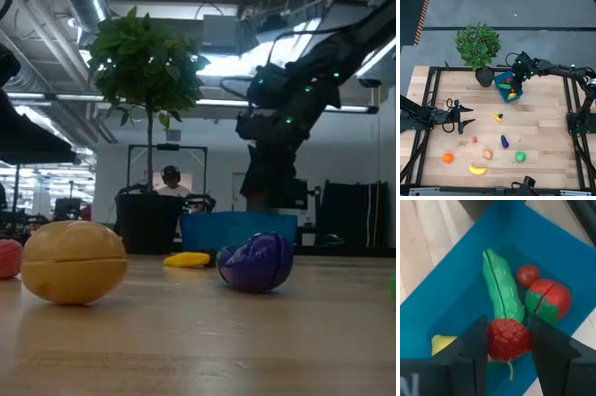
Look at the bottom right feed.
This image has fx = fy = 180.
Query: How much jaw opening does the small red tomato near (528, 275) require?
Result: 2.6 cm
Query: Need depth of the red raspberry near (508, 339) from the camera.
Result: 9.4 cm
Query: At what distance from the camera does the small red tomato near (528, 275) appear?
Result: 19.7 cm
